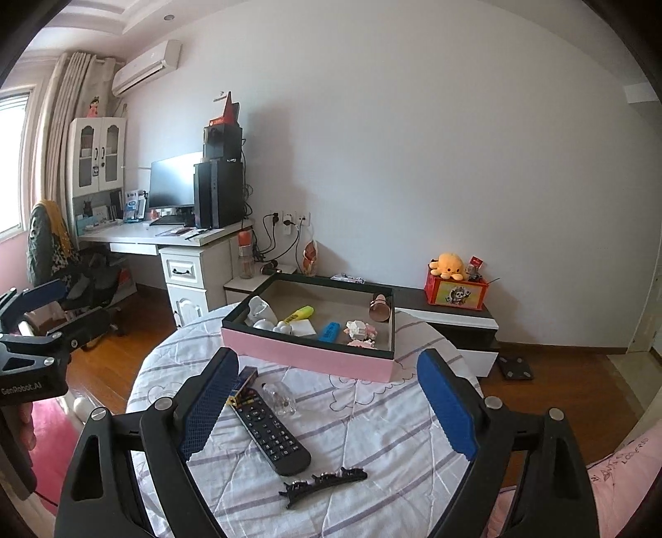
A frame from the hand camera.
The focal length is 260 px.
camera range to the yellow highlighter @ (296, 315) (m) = 0.497
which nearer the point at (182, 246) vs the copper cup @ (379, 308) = copper cup @ (379, 308)
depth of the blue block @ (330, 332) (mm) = 454
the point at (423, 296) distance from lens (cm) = 137.4
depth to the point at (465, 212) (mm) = 1260
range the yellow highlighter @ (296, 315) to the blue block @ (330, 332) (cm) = 8.3
